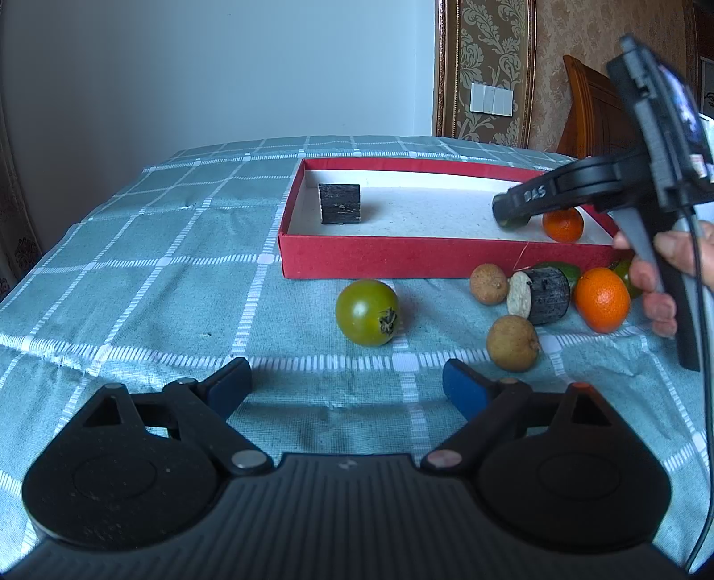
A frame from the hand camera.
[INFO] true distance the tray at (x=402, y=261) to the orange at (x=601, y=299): 135mm.
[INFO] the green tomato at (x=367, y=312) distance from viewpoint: 161mm.
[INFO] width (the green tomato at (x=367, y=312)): 32mm.
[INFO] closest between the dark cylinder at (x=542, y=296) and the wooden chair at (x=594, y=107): The dark cylinder.
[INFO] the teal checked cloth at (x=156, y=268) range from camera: 242mm.
